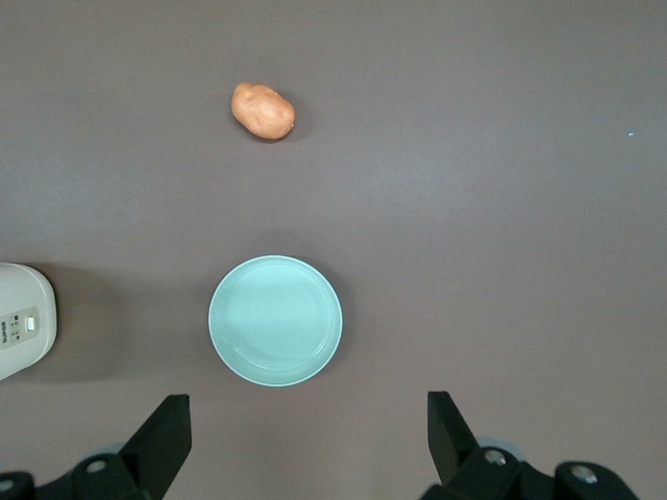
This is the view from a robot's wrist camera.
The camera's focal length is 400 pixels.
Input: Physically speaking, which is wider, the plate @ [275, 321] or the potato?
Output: plate
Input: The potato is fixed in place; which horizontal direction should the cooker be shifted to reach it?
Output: right
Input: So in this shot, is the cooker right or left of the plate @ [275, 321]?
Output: left
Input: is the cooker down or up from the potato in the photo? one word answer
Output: down
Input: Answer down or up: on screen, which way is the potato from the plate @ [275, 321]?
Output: up
